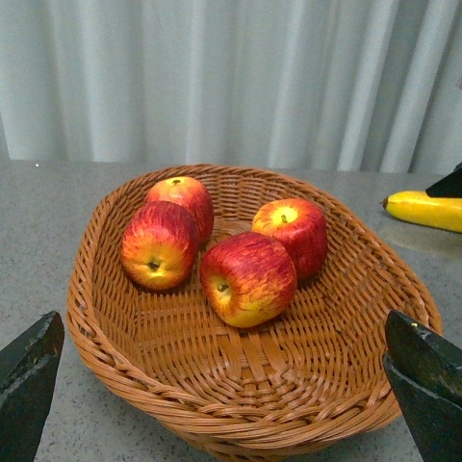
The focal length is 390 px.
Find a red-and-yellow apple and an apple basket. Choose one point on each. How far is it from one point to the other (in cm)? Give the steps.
Red-and-yellow apple: pixel (161, 235), depth ≈ 30.0 cm
Apple basket: pixel (274, 390), depth ≈ 24.5 cm
Difference across the image ≈ 12.5 cm
Depth difference = 30.0 - 24.5 = 5.5 cm
Distance = sqrt(difference across the image^2 + depth difference^2) = sqrt(12.5^2 + 5.5^2) = 13.7 cm
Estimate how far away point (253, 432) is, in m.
0.16
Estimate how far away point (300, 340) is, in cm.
28.4
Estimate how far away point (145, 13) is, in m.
0.58
